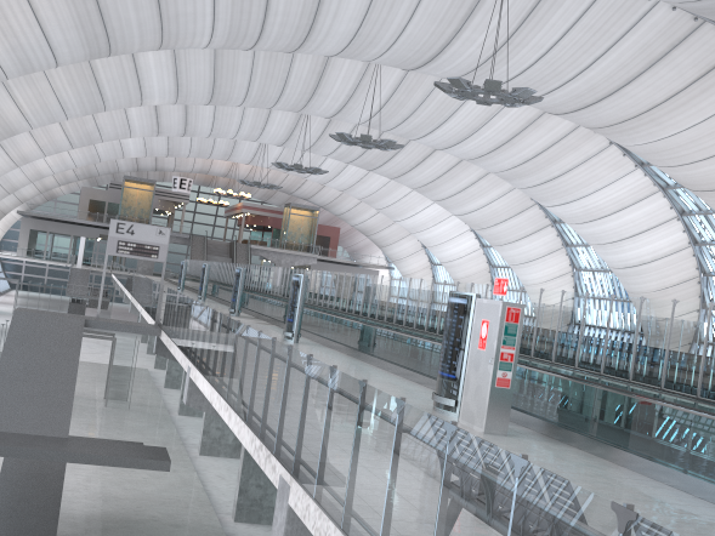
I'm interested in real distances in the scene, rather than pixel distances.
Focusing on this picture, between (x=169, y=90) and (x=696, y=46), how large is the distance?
3015 centimetres

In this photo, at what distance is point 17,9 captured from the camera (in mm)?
39018

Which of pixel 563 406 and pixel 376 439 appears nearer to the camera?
pixel 376 439

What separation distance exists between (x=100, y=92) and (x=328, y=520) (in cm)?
5432

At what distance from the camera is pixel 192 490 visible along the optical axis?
106 ft

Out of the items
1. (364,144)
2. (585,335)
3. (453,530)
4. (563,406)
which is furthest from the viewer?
(364,144)

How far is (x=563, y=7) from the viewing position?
137ft

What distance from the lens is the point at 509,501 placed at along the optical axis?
4758mm

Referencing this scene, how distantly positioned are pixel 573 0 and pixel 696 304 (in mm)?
28688

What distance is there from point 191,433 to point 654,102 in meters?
24.1

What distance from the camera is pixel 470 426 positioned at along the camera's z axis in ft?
49.1

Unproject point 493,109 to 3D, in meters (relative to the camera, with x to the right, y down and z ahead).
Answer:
(7.77, -9.04, 61.35)

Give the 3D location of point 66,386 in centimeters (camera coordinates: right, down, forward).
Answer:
(-632, 258, 2371)

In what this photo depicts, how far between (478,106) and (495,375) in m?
48.2

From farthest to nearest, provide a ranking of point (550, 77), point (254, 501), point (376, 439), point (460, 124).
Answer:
point (460, 124) → point (550, 77) → point (254, 501) → point (376, 439)

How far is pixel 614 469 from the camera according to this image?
41.4 feet

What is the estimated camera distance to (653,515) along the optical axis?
983 centimetres

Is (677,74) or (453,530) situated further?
(677,74)

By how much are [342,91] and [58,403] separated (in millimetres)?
40837

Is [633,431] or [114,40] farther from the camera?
[114,40]

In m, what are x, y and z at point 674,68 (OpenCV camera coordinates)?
(13.04, -8.22, 43.90)

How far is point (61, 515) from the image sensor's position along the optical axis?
27.2 meters

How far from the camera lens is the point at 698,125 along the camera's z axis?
4676 centimetres
